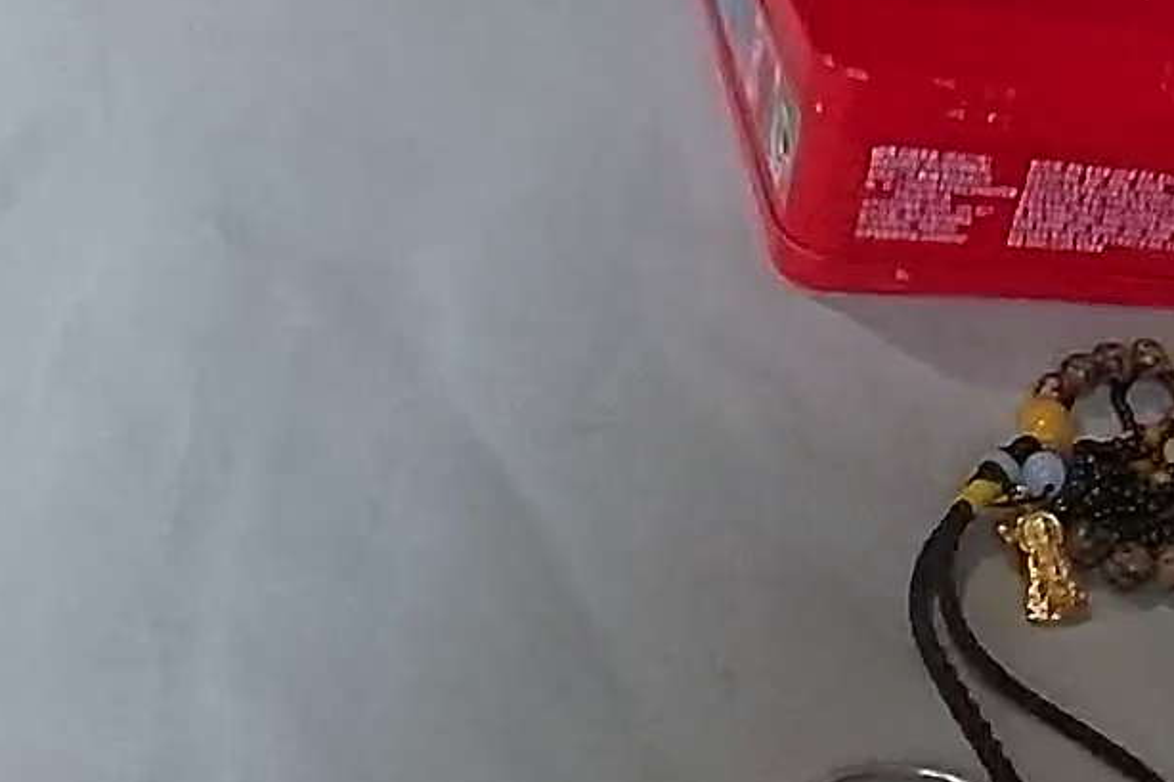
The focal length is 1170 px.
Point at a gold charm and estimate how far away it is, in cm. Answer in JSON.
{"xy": [1052, 593], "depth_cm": 24.8}
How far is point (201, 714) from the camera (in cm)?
21.7
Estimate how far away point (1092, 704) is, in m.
0.234
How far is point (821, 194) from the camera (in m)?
0.290
